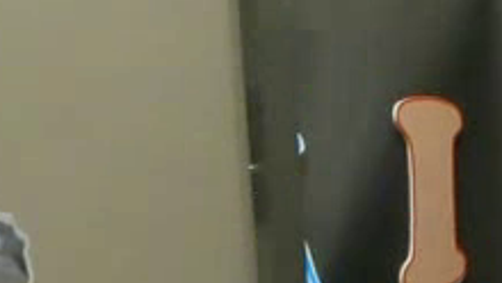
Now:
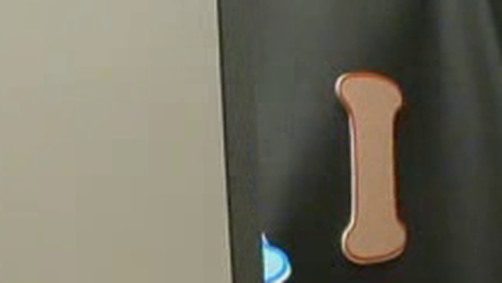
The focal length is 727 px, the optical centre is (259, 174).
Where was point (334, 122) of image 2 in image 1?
[390, 148]
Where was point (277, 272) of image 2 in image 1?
out of view
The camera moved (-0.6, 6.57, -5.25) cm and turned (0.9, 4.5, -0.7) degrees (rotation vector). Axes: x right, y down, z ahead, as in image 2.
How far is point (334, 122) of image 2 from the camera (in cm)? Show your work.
Match in image 1: (390, 148)
Lens distortion: too large to triangulate
Estimated depth: about 108.9 cm
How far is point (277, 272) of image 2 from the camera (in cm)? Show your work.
Match in image 1: out of view, so can't triangulate
Estimated depth: about 88.1 cm
